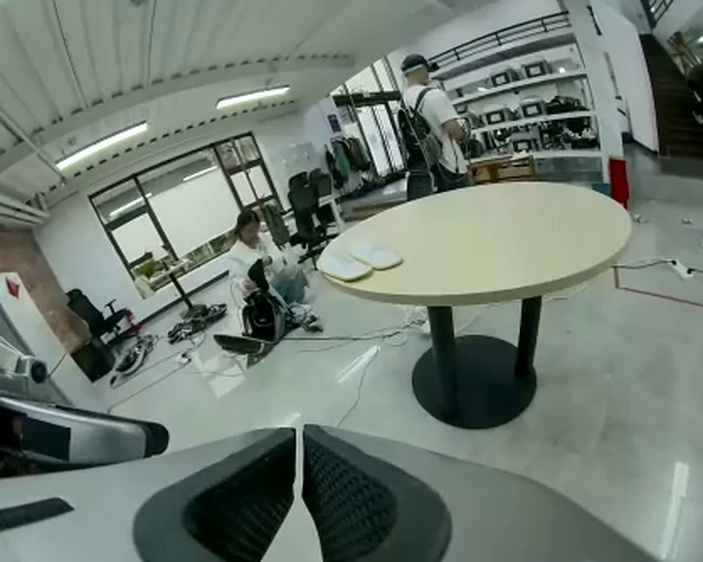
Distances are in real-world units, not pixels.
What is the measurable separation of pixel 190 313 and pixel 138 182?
9.347ft

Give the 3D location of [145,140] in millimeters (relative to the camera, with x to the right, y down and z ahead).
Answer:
(-3323, -2489, 3162)

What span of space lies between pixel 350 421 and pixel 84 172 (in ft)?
17.04

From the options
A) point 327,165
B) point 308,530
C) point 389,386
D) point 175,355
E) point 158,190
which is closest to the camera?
point 308,530

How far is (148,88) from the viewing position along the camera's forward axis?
193.9cm

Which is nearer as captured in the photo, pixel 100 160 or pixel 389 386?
pixel 389 386

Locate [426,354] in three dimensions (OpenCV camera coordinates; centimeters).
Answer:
(40.8, 38.4, 134.5)

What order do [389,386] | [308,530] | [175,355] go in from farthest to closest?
1. [175,355]
2. [389,386]
3. [308,530]

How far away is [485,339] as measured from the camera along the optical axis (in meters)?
1.31

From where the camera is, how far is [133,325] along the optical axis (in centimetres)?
335.1

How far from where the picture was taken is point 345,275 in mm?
652

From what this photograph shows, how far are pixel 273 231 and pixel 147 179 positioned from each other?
11.197ft

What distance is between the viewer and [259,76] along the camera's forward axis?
114.10 inches

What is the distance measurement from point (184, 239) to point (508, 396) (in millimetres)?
5163

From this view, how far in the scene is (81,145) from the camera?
2008 millimetres

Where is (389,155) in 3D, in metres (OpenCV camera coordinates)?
(1.268, -3.896, 7.754)

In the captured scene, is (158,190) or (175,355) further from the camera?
(158,190)

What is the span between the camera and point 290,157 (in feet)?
15.90

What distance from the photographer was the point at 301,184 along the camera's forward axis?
284.0cm

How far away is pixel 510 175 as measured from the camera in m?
2.92

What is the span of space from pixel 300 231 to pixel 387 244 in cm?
235.2

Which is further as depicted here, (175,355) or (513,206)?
(175,355)

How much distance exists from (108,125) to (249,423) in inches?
153.11
